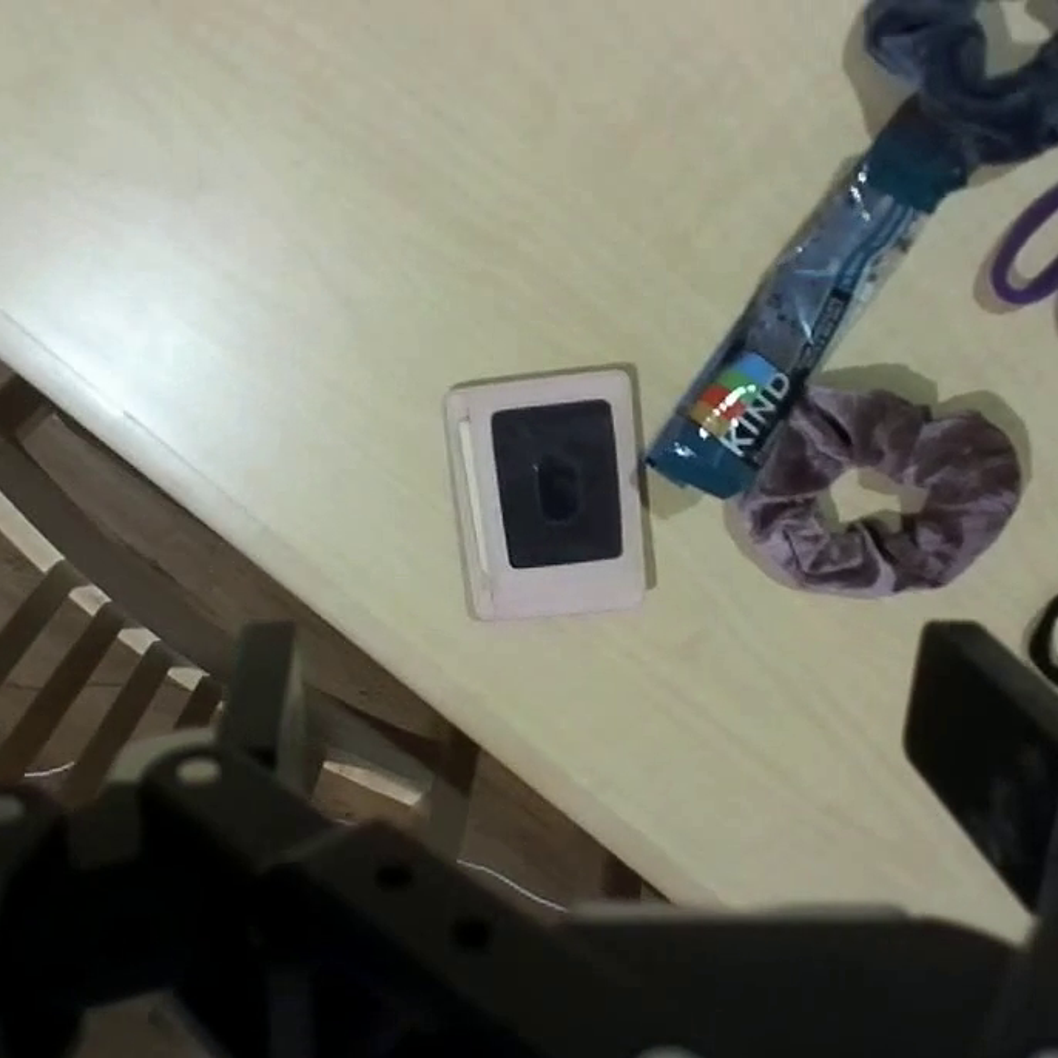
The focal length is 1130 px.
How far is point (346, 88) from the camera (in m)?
0.444
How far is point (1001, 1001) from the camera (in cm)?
7.7
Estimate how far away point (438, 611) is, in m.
0.547
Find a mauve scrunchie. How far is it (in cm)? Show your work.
Position in the image: (870, 429)
Edge pixels: (760, 469), (1001, 528)
Size in the image = √((1001 − 760)² + (528 − 469)²) = 248 px
Actual size ≈ 10.4 cm
Distance = focal length × actual size / size in the image = 1130 × 10.4 / 248 = 47.4 cm
